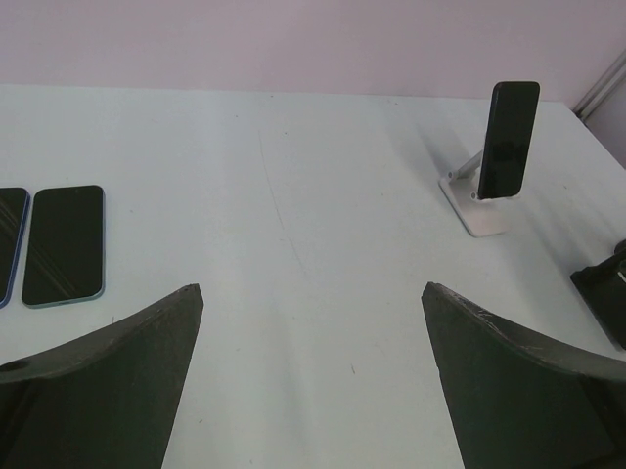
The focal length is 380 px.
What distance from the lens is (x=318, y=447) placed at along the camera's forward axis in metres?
0.340

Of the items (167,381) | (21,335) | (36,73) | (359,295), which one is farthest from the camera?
(36,73)

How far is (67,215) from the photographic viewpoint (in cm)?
41.8

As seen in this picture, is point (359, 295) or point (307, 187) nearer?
point (359, 295)

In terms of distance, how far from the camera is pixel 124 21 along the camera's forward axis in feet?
1.621

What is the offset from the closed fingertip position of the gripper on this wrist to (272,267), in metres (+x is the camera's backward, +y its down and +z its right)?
(-0.289, 0.016, -0.048)

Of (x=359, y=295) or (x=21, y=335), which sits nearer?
(x=21, y=335)

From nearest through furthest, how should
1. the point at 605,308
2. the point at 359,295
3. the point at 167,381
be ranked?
the point at 167,381
the point at 359,295
the point at 605,308

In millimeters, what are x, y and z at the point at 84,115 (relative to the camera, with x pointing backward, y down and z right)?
(-518, -167, -317)

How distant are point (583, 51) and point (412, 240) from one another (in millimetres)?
561

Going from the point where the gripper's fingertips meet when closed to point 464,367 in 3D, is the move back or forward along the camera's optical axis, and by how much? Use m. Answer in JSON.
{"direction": "back", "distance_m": 0.041}

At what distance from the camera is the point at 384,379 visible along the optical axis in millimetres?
388

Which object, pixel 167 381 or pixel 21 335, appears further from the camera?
pixel 21 335

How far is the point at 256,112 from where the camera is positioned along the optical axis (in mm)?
592

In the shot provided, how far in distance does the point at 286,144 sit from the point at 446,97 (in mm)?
361

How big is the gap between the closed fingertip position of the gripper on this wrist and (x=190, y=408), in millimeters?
256

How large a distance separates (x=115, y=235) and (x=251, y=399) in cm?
23.3

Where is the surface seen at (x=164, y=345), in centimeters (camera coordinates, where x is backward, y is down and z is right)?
(-11.2, 3.2, -4.5)

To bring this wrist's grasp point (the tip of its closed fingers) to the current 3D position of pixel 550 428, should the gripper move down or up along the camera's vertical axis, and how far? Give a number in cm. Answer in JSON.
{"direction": "down", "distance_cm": 1.7}

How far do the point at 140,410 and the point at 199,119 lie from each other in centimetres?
52.6

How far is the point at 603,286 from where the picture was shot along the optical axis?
1.596ft

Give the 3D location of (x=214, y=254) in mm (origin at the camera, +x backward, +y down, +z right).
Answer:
(-432, 19, -115)

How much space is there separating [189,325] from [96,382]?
0.057 meters

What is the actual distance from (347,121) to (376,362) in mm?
393

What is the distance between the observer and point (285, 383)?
36.6 cm

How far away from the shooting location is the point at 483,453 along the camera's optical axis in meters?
0.097

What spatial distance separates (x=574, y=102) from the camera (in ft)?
2.706
